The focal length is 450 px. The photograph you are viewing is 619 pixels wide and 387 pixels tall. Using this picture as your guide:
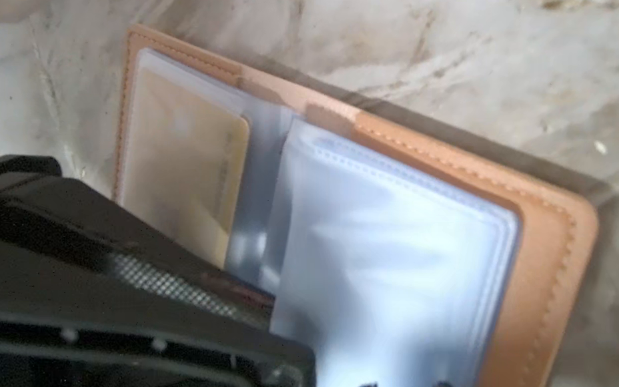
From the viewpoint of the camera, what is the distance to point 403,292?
0.328 feet

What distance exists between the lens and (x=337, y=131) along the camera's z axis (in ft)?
0.374

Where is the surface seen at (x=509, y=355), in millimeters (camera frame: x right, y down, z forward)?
(41, 31, 87)

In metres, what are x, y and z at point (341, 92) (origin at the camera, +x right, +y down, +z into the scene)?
(0.009, -0.025, 0.117)

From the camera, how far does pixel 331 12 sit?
11.6 centimetres

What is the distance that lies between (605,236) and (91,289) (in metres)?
0.101

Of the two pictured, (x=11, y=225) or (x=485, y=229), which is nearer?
(x=485, y=229)

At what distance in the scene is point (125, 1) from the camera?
184 mm

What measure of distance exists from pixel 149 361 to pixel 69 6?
17.2 cm

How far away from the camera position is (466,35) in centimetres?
9.1

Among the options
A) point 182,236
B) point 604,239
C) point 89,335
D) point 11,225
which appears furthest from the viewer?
point 182,236

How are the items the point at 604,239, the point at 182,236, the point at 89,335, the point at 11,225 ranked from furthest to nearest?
the point at 182,236 > the point at 11,225 > the point at 89,335 > the point at 604,239

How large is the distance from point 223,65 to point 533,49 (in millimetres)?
93

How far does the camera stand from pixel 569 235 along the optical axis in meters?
0.078

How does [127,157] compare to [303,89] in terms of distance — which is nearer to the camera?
[303,89]

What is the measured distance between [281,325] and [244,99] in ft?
0.191

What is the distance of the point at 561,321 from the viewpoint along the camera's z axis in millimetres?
80

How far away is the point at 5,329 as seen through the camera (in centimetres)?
9.4

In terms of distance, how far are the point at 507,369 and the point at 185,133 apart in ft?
0.356

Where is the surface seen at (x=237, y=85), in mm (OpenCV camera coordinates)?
(-20, -30, 136)

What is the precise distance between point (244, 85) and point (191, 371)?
0.071m

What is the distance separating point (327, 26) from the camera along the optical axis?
0.118 metres
